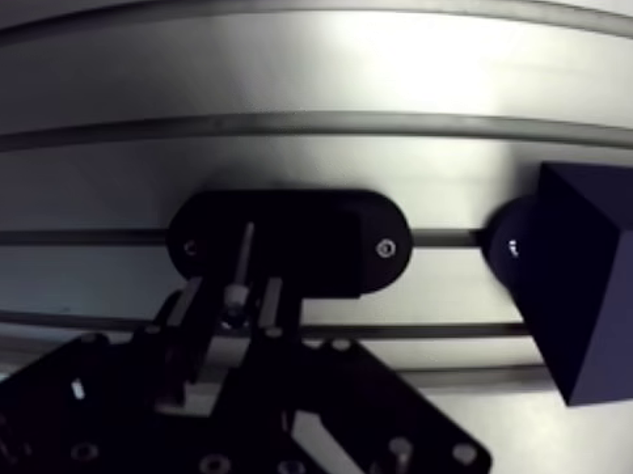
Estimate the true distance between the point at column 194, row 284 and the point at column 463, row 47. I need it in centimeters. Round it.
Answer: 13
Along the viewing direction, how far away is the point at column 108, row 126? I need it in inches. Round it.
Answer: 8
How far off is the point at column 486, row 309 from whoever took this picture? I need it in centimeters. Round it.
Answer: 23
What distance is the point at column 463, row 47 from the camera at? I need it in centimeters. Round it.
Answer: 18
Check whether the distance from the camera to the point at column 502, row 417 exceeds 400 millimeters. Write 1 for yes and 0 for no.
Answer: 0
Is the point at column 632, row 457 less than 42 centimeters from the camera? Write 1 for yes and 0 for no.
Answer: 1
